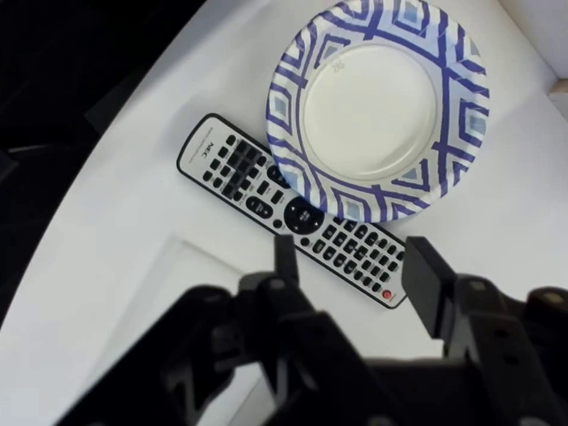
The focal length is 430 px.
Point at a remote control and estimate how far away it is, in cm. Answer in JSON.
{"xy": [297, 214], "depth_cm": 31.9}
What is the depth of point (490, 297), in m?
0.119
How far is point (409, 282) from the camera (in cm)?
16.0
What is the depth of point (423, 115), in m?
0.321
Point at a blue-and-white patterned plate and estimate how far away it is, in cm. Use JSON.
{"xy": [369, 112], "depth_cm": 32.0}
